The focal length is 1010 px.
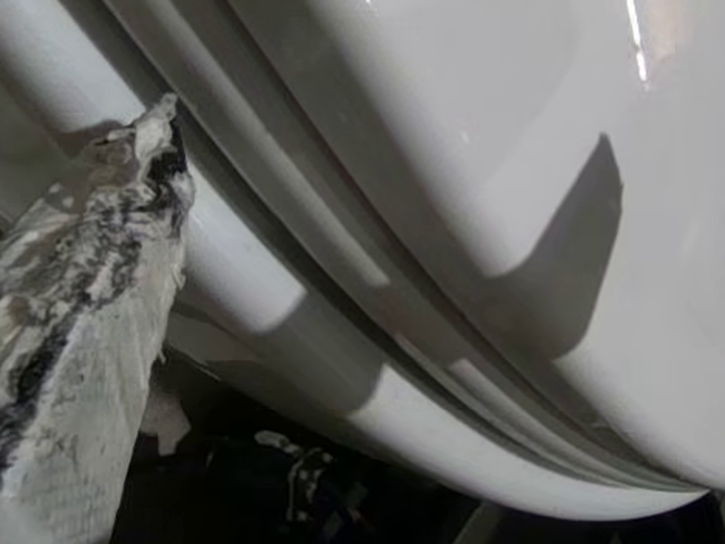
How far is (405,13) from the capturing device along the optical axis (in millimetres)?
128

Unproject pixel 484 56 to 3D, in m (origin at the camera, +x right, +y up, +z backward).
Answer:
(0.018, 0.031, -0.142)

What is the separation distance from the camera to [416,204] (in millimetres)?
149

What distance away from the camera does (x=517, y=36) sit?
147mm

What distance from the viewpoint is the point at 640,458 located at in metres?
0.222

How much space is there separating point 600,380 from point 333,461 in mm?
350

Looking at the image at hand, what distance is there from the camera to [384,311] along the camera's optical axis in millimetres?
171

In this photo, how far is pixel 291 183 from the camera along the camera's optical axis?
14.9 centimetres

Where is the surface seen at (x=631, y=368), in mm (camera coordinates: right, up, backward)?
(54, -19, -195)

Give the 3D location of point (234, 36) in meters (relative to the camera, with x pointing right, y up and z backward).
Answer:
(-0.016, 0.031, -0.130)

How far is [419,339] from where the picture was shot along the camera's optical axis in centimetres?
17.8

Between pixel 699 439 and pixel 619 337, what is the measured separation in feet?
0.182

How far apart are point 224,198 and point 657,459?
4.79 inches

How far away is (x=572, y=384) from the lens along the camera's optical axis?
0.612ft

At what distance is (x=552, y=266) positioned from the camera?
16.6cm
